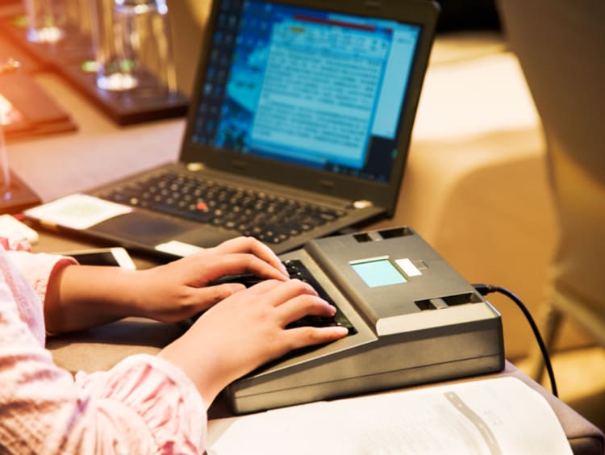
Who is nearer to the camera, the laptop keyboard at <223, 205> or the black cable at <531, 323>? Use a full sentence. Weighing the laptop keyboard at <223, 205> against the black cable at <531, 323> for camera distance, the nearer is the black cable.
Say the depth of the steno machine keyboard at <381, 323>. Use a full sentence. Measured from the camera, the steno machine keyboard at <381, 323> is 1.25 m away.
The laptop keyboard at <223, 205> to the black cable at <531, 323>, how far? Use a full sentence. distance from the laptop keyboard at <223, 205> to the black cable at <531, 323> is roughly 0.44 m
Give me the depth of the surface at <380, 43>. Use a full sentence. Judging by eye, the surface at <380, 43> is 1.64 m from the camera.
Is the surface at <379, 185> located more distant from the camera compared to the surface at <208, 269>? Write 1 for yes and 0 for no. 1
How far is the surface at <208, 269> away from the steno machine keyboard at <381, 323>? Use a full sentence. The estimated distance from the steno machine keyboard at <381, 323> to the surface at <208, 269> is 0.20 m.
